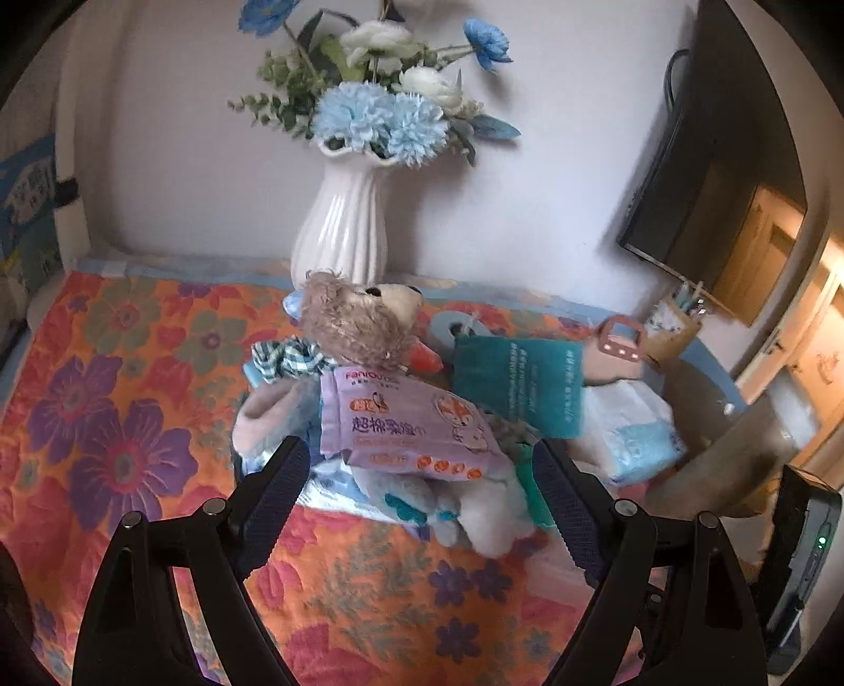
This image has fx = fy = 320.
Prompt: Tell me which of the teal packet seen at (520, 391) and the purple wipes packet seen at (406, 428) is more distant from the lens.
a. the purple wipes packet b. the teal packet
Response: b.

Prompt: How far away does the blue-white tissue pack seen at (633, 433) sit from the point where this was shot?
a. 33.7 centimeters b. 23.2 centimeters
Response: b.

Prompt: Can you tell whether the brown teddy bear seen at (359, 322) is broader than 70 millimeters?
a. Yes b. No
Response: b.

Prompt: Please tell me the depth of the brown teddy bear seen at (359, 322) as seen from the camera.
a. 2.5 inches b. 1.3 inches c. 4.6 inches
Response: c.

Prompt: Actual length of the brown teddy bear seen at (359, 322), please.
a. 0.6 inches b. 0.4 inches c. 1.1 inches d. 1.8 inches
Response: d.

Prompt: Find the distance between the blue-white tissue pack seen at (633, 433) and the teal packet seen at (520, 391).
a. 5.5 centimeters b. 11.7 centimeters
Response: b.

